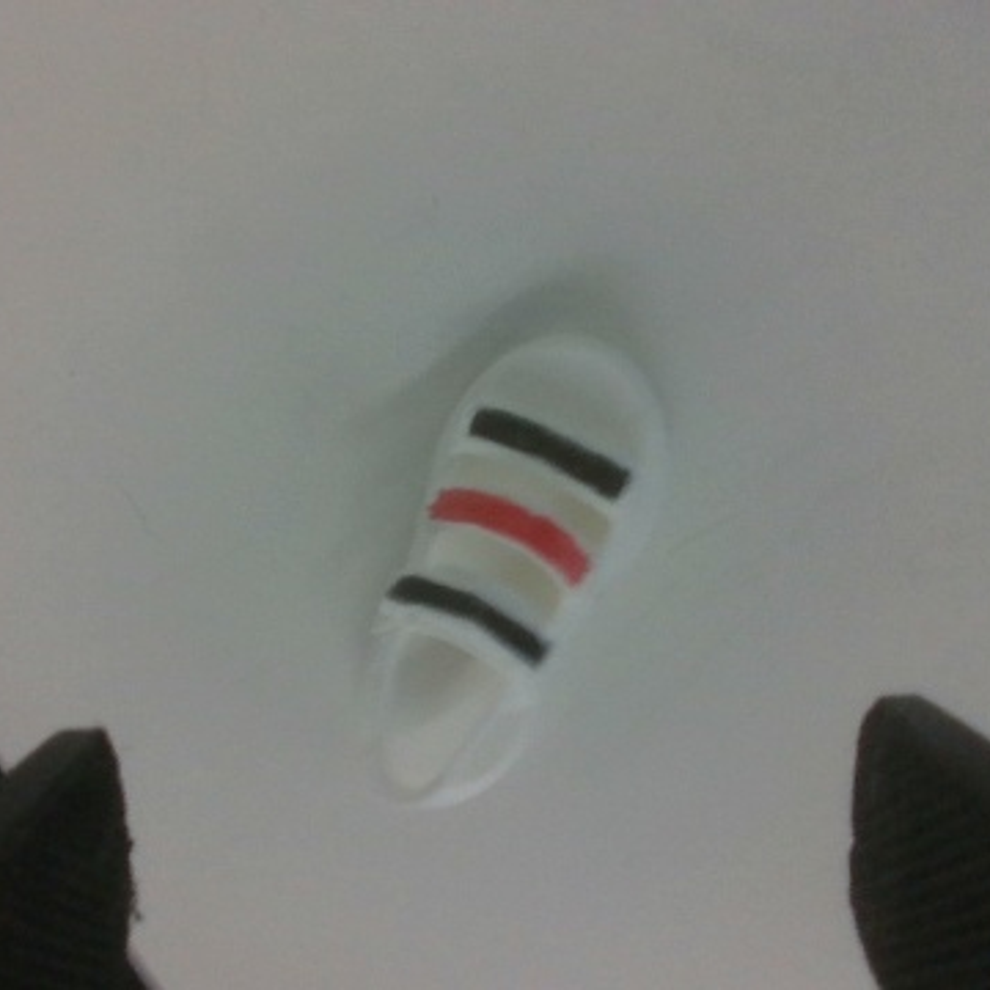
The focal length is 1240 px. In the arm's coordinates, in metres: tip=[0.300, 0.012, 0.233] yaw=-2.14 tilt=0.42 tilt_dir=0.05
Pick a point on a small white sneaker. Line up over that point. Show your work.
Small white sneaker: pixel (548, 455)
Where the gripper would land: (681, 566)
Offset right in the picture ≈ -0.027 m
Offset up in the picture ≈ 0.030 m
Picture right, in the arm's axes = (cos(yaw), sin(yaw)) = (cos(-2.14), sin(-2.14)) = (-0.539, -0.842)
Picture up, in the arm's axes = (-sin(yaw), cos(yaw)) = (0.842, -0.539)
Move = offset right × picture right + offset up × picture up = -0.027 × (-0.539, -0.842) + 0.030 × (0.842, -0.539) = (0.040, 0.007) m
New position = tip + move = (0.300, 0.012) + (0.040, 0.007) = (0.340, 0.019) m
Length of the move = √(0.040² + 0.007²) = 0.041 m
Lined up already (within 0.02 m)? 0.041 ≥ 0.02, so no
